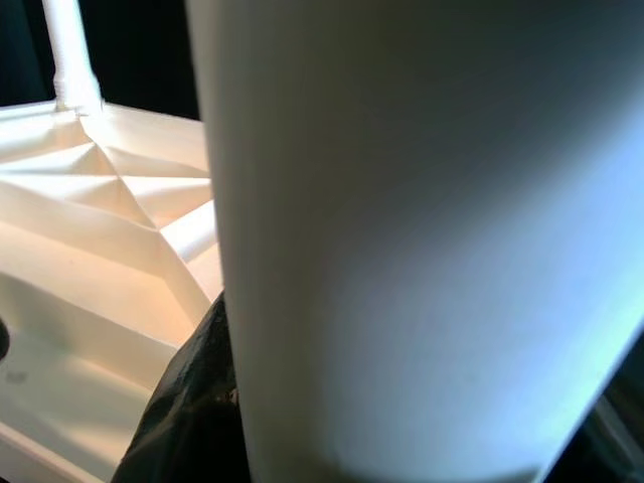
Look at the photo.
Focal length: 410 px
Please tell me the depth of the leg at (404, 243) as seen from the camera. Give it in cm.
4.7
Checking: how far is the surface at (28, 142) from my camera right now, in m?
0.323
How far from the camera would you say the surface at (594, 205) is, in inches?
1.8
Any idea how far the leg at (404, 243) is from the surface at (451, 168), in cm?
1.0
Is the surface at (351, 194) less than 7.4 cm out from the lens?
Yes
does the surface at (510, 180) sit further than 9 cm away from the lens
No
